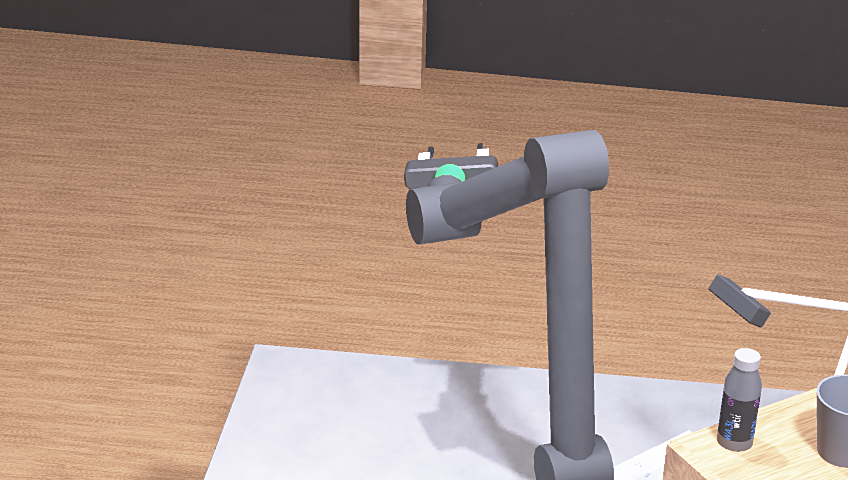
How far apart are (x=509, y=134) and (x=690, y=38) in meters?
0.70

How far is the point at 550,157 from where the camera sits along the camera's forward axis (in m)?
2.04

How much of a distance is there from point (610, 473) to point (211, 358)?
1.78 metres

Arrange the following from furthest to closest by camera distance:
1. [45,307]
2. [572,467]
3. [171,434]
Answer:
1. [45,307]
2. [171,434]
3. [572,467]

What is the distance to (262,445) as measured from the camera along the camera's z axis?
7.916 ft

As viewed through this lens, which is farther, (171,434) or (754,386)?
(171,434)

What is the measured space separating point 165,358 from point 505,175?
185.8cm

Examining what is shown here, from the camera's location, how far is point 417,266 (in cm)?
420.0

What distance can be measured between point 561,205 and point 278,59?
338.1 cm

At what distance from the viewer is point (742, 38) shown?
5.06 meters

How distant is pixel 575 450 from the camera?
2.18m

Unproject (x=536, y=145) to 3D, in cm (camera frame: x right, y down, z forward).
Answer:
(14.6, -12.3, 206.3)

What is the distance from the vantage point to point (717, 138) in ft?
16.07

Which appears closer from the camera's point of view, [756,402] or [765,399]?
[756,402]

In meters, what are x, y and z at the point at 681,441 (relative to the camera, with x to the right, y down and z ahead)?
(0.316, 0.247, 1.947)

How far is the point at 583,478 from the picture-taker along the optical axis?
2.19 m

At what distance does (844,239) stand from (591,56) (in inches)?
46.37

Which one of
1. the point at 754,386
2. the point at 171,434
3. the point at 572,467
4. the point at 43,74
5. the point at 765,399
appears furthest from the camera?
the point at 43,74

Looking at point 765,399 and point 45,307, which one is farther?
point 45,307

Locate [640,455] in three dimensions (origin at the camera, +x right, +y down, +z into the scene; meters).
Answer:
(0.319, 0.317, 2.339)

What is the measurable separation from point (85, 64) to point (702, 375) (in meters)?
2.49

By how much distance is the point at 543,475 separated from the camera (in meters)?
2.22

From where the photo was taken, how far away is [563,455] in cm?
219.0
